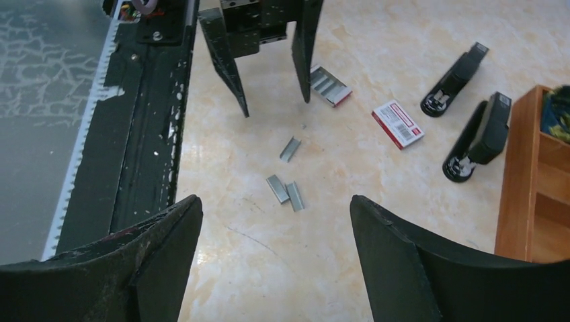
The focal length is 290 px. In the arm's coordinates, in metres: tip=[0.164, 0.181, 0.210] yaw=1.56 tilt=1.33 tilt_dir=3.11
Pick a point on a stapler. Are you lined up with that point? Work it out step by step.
Stapler: pixel (481, 141)
Where the gripper would land if lowered straight down: (267, 260)
Offset right in the image ≈ 0.243 m
Offset up in the image ≈ 0.123 m
Image right, in the arm's axes = (cos(yaw), sin(yaw)) = (cos(1.56), sin(1.56)) = (0.011, 1.000)
Image up, in the arm's axes = (-sin(yaw), cos(yaw)) = (-1.000, 0.011)
Move = offset right × image right + offset up × image up = 0.243 × (0.011, 1.000) + 0.123 × (-1.000, 0.011) = (-0.120, 0.244) m
Target = tip + move = (0.164, 0.181) + (-0.120, 0.244) = (0.044, 0.425) m
Length of the move = √((-0.120)² + 0.244²) = 0.272 m
Lined up (within 0.02 m)? 0.272 ≥ 0.02, so no
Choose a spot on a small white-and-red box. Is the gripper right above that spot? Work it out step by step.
Small white-and-red box: pixel (402, 130)
Where the gripper would land if lowered straight down: (267, 260)
Offset right in the image ≈ 0.182 m
Offset up in the image ≈ 0.170 m
Image right, in the arm's axes = (cos(yaw), sin(yaw)) = (cos(1.56), sin(1.56)) = (0.011, 1.000)
Image up, in the arm's axes = (-sin(yaw), cos(yaw)) = (-1.000, 0.011)
Move = offset right × image right + offset up × image up = 0.182 × (0.011, 1.000) + 0.170 × (-1.000, 0.011) = (-0.168, 0.184) m
Target = tip + move = (0.164, 0.181) + (-0.168, 0.184) = (-0.004, 0.365) m
Length of the move = √((-0.168)² + 0.184²) = 0.249 m
Lined up (within 0.02 m)? 0.249 ≥ 0.02, so no
